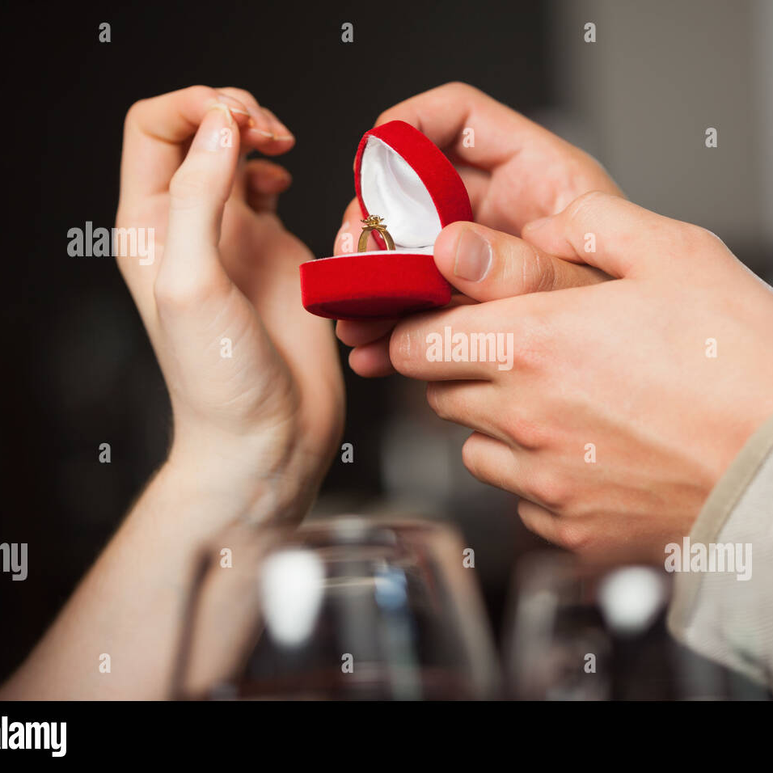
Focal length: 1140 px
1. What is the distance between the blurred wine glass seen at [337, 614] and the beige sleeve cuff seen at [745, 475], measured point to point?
roughly 13.5 cm
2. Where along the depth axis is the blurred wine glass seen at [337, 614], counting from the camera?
It's 35.0 cm away.
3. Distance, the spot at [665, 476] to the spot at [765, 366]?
It's about 4.2 cm.
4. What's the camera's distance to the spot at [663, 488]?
About 31.9 cm.
